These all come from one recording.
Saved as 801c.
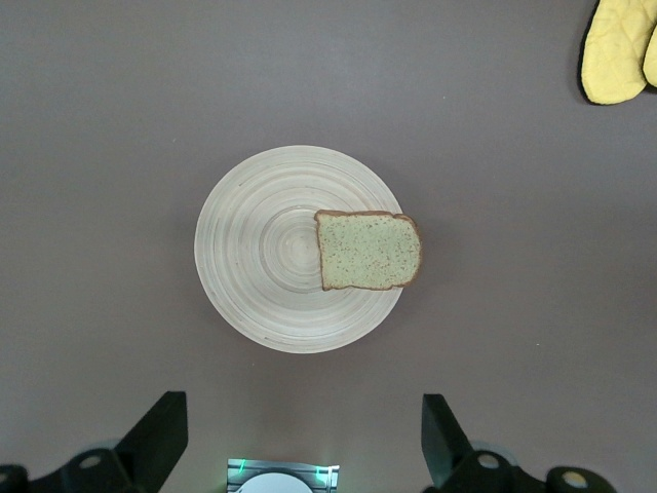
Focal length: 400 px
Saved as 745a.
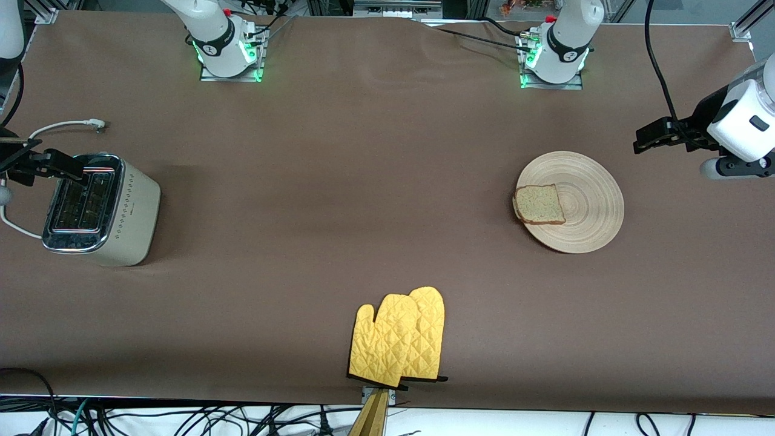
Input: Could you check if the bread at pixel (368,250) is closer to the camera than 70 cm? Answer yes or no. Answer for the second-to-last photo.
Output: Yes.
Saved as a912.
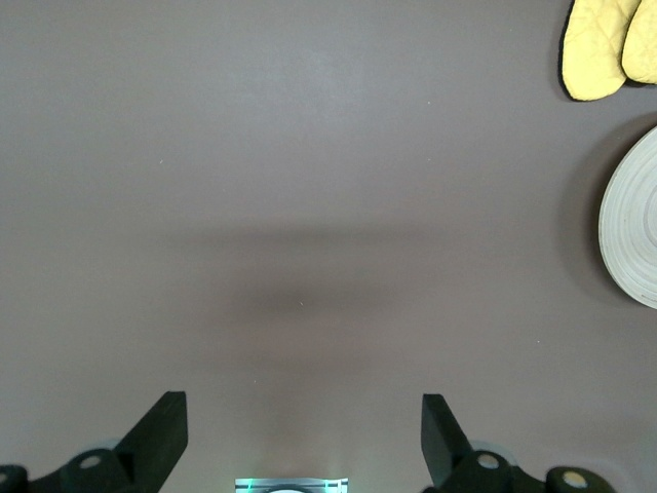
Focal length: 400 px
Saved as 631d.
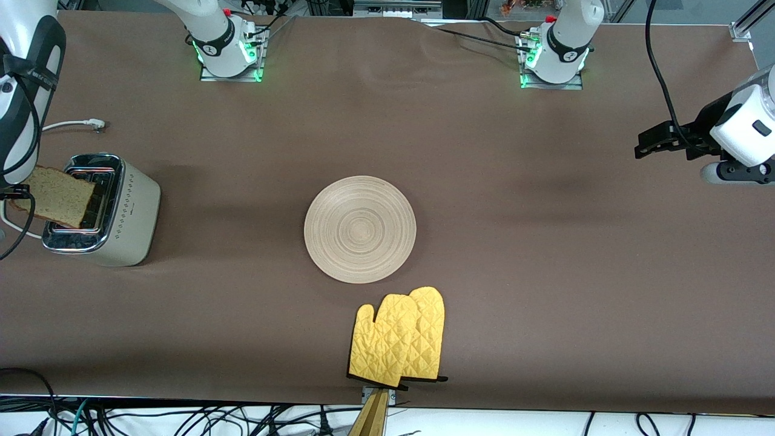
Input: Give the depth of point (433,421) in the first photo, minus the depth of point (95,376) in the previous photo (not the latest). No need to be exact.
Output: -49 cm.
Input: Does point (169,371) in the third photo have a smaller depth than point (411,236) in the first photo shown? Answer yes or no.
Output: No.
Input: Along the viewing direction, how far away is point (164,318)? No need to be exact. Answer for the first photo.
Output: ~62 cm.
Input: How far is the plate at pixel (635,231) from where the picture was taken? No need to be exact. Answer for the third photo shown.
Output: ~57 cm.
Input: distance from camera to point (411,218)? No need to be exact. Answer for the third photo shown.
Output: ~57 cm.
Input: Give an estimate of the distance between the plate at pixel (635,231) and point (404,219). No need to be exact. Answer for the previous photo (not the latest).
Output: ~33 cm.
